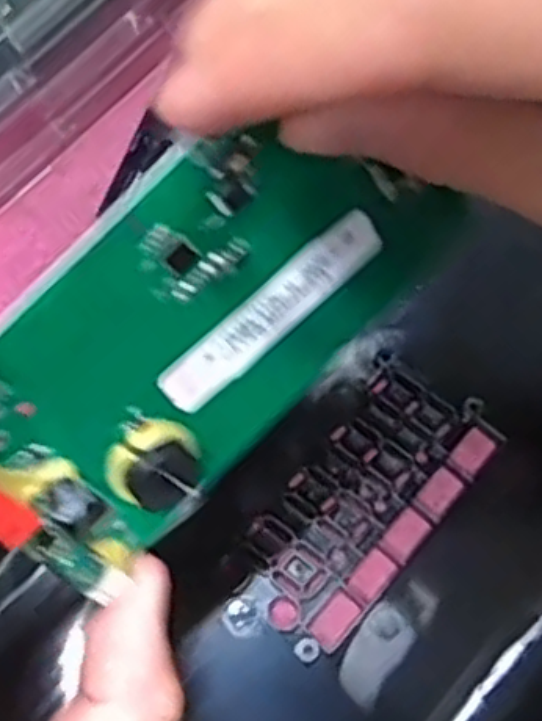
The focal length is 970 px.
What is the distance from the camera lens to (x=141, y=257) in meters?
0.161

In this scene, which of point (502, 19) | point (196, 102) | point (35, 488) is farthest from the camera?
point (35, 488)

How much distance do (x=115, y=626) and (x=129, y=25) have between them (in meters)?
0.212

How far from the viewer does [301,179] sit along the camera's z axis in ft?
0.560

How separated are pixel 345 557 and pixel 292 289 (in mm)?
113

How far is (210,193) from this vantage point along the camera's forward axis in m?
0.162

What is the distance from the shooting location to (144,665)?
17.8 centimetres

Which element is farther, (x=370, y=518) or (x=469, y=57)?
(x=370, y=518)

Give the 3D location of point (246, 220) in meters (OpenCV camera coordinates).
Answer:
(-0.004, -0.024, 0.169)

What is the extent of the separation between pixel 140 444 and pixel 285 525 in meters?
0.102

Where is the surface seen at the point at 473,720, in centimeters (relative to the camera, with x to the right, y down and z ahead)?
(5.2, 9.2, 25.7)

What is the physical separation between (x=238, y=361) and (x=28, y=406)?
4.1cm

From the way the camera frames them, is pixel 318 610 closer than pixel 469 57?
No

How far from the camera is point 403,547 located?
0.909 feet

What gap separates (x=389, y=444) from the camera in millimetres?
285

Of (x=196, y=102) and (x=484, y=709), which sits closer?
(x=196, y=102)

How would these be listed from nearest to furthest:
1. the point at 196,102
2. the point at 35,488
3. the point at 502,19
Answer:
the point at 502,19 < the point at 196,102 < the point at 35,488

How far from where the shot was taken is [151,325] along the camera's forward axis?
169 mm

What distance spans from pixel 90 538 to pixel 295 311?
2.31 inches

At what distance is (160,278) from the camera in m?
0.164

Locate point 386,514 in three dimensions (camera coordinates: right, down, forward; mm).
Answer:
(32, 43, 278)

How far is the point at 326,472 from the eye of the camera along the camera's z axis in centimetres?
27.9
